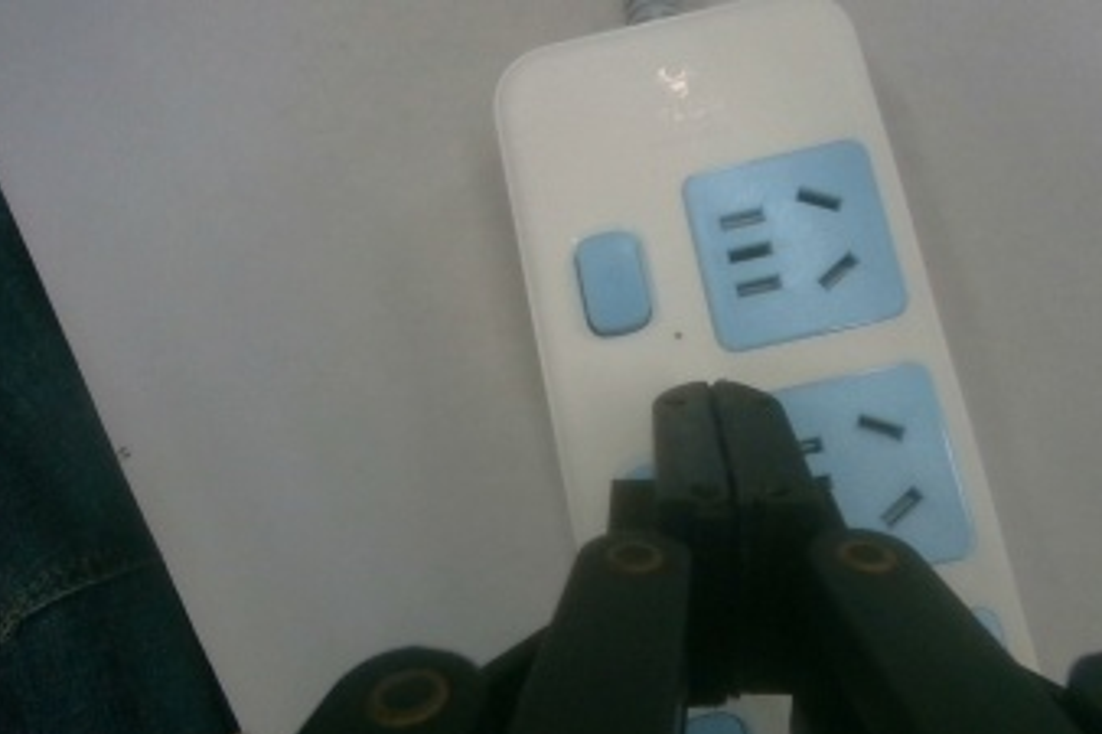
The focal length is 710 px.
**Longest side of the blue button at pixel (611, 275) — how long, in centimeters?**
1.9 centimeters

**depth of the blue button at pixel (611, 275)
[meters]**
0.125 meters

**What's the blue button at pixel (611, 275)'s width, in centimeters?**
1.1 centimeters

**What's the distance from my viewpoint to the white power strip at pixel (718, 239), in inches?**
4.9 inches

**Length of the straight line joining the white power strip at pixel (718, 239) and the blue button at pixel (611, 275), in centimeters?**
2.0 centimeters

